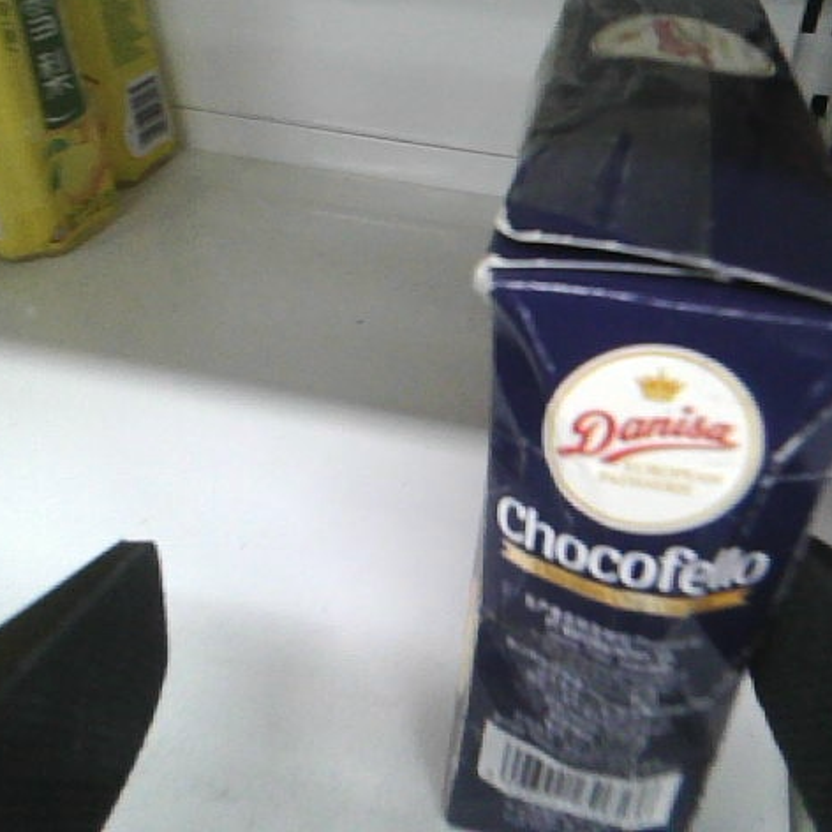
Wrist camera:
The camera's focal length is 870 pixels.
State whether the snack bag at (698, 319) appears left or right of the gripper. Hmm, right.
